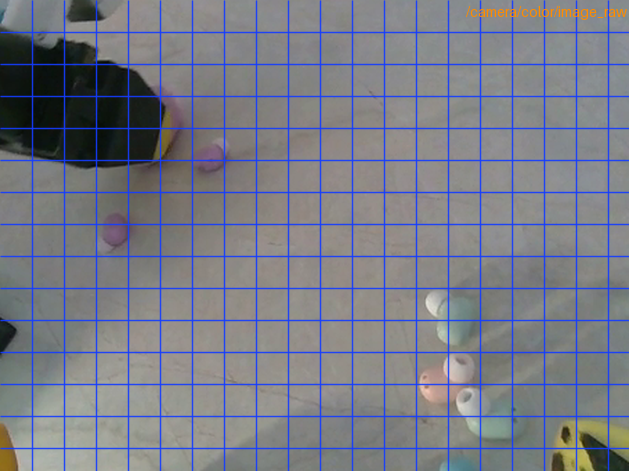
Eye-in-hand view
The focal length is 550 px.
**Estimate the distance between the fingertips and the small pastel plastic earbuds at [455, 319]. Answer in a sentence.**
The gap is 16.7 centimeters.

